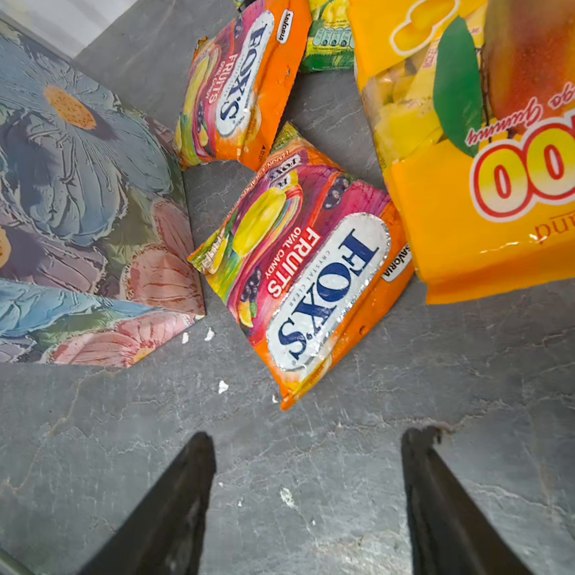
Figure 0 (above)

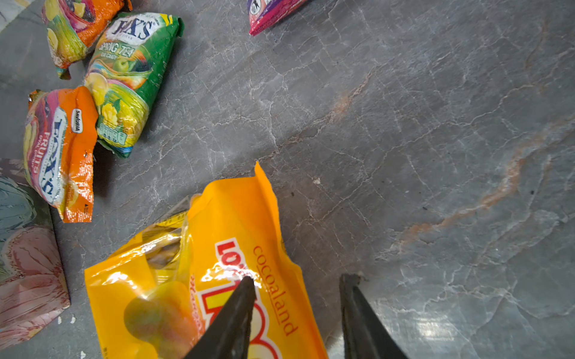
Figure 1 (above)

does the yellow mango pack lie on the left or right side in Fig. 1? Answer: left
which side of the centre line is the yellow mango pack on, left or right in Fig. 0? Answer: right
